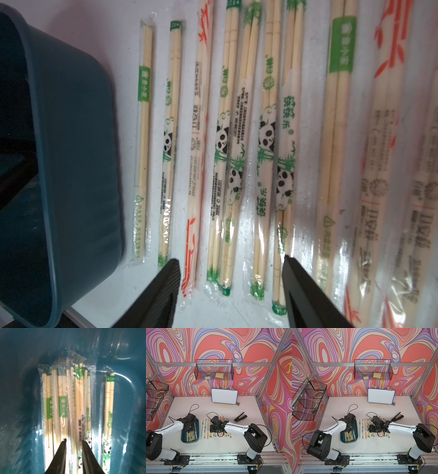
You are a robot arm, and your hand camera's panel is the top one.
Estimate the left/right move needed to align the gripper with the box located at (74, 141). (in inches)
5.0 left
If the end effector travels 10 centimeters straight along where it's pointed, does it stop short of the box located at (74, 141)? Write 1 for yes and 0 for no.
0
